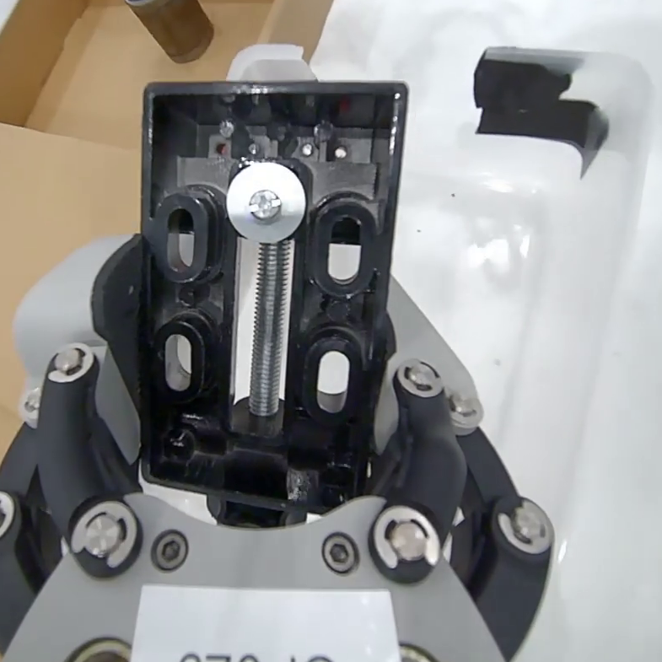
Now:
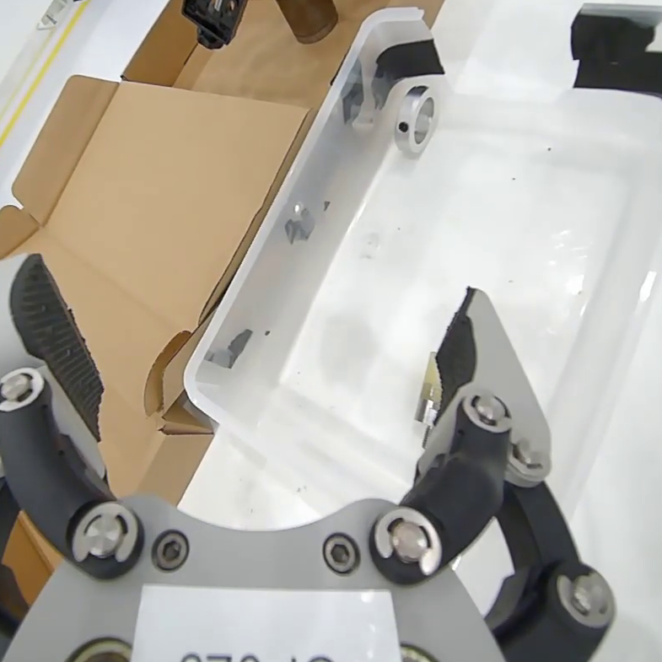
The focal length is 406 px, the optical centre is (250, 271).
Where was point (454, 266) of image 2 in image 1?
hidden
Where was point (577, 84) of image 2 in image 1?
[480, 130]
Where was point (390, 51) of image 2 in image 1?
[270, 88]
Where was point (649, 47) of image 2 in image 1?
[563, 95]
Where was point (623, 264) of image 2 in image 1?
[540, 328]
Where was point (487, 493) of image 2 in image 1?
on the gripper
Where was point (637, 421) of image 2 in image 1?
[568, 505]
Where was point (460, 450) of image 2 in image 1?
on the gripper
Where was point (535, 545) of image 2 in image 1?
on the gripper
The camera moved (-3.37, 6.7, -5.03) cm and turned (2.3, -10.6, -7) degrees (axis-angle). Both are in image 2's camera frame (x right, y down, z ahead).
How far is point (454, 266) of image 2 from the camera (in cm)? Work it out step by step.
Match in image 1: hidden, so can't triangulate
Depth ≈ 28.8 cm
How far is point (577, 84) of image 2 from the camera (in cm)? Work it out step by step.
Match in image 1: (480, 130)
Lens distortion: too large to triangulate
Depth ≈ 24.1 cm
